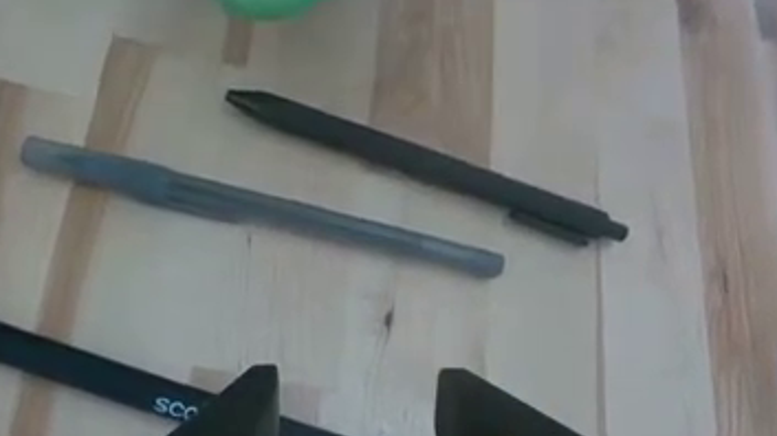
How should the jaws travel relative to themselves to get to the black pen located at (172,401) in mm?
42 millimeters left, 42 millimeters down and 67 millimeters forward, relative to the hand.
